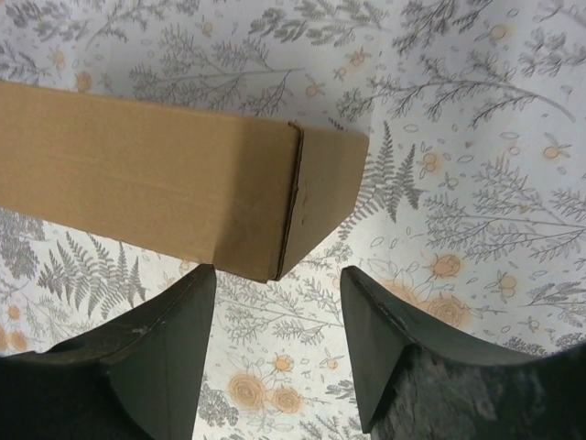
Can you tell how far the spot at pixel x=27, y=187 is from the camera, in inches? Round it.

7 in.

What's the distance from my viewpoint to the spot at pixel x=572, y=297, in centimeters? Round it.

29 cm.

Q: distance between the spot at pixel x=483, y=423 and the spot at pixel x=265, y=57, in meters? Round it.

0.32 m.

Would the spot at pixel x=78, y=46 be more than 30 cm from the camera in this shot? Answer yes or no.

Yes.

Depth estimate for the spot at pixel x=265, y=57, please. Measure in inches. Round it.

13 in.

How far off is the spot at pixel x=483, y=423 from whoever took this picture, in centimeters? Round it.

5 cm.

